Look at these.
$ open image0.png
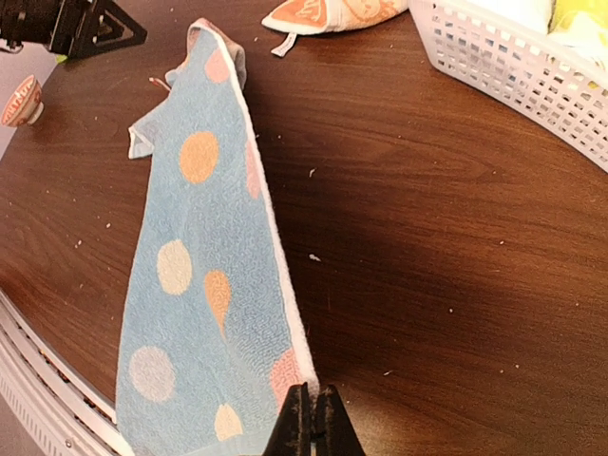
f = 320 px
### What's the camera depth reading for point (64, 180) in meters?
0.346m

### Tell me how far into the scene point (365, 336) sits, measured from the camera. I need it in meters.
0.201m

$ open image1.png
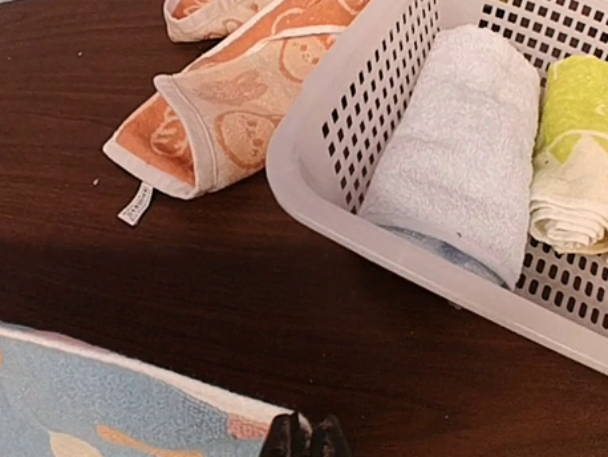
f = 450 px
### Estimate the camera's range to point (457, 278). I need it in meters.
0.163m

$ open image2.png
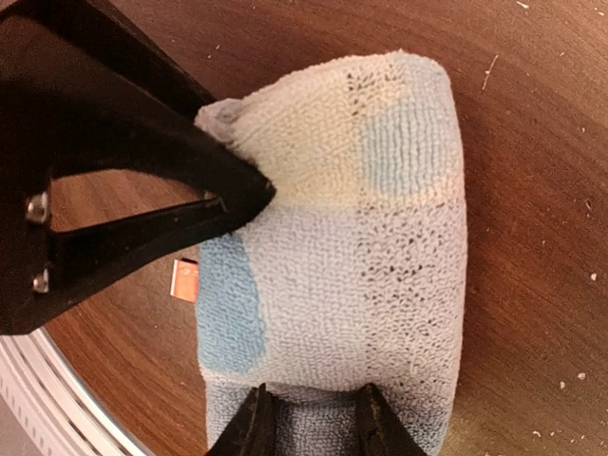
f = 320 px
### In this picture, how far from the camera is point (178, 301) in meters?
0.127m

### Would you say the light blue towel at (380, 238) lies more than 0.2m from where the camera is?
No

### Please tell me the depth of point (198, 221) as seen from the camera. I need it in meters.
0.078m

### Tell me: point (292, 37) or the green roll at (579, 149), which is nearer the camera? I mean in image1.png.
The green roll at (579, 149)

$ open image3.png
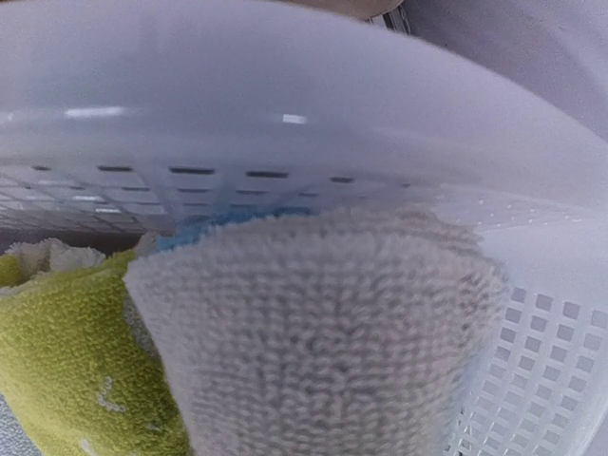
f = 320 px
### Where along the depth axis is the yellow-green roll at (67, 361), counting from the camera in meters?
0.054m

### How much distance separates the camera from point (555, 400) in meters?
0.101m

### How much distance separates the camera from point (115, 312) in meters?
0.062m

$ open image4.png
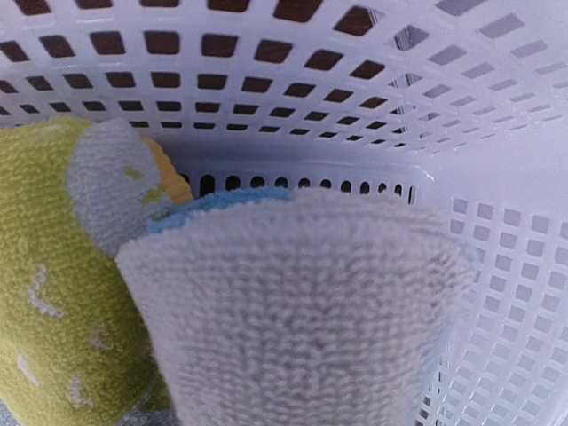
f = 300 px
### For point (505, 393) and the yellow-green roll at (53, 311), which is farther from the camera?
Point (505, 393)

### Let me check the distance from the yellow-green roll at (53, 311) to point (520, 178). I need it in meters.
0.158m

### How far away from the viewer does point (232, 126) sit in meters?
0.093m

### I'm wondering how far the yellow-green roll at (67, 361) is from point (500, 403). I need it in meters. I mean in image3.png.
0.179m

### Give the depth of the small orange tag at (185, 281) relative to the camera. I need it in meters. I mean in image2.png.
0.125m

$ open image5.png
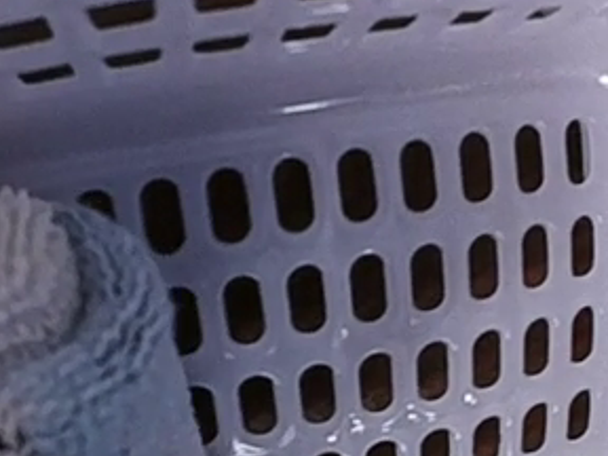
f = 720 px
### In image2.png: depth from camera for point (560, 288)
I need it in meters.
0.093m

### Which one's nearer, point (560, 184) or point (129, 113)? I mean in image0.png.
Point (560, 184)

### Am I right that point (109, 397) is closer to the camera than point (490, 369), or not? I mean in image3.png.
Yes

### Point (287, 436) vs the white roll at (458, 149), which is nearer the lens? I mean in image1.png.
Point (287, 436)

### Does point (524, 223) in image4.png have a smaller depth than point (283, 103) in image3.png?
No

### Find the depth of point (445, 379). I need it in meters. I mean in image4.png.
0.135m

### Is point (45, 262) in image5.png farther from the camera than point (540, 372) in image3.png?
No

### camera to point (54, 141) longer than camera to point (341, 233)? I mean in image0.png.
Yes

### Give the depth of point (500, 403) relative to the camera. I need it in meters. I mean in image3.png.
0.127m

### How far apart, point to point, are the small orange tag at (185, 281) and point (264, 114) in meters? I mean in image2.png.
0.081m

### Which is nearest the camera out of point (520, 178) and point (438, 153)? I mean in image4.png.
Point (520, 178)

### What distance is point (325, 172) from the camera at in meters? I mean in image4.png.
0.127m

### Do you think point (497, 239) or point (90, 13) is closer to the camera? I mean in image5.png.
Point (90, 13)

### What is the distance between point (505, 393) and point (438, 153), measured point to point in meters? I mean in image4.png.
0.125m

